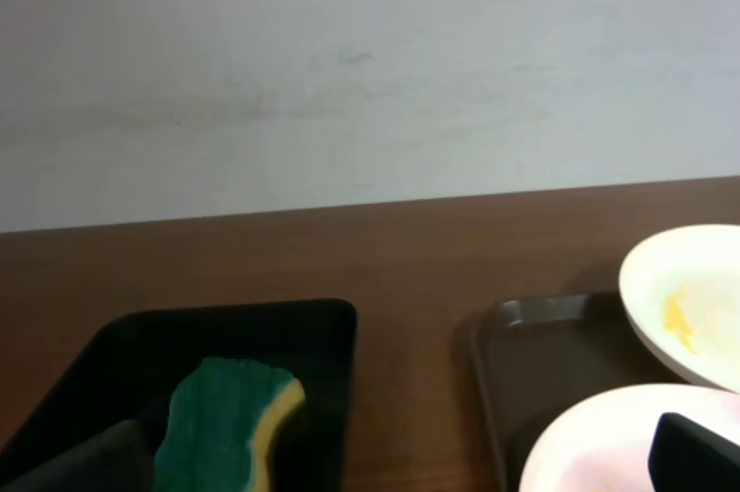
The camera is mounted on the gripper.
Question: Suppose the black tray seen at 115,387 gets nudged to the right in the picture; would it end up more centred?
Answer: Yes.

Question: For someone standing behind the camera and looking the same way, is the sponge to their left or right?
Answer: Left.

